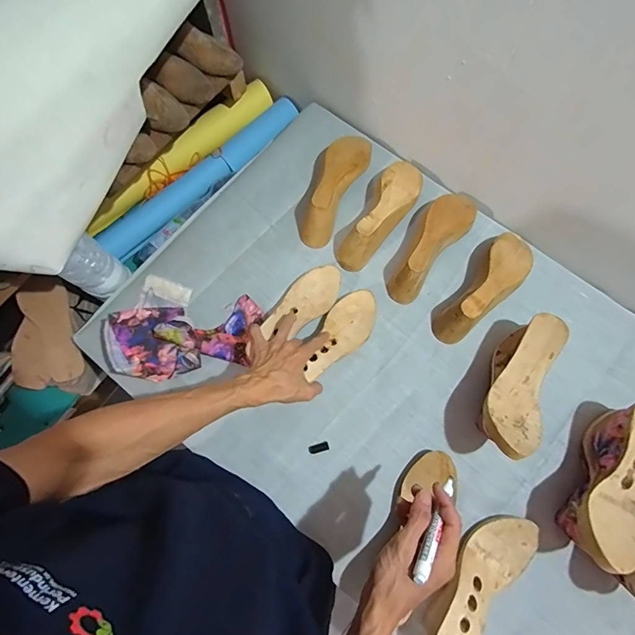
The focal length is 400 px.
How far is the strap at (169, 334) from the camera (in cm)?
69.3
